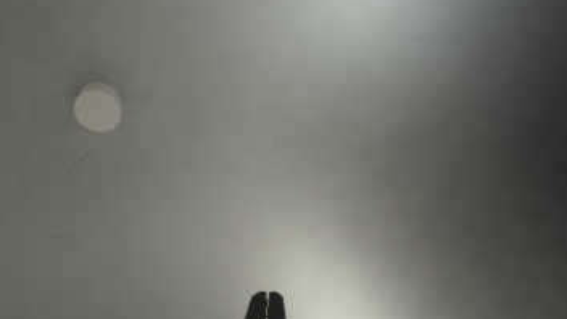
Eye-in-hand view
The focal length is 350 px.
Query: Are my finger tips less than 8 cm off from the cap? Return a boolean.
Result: False
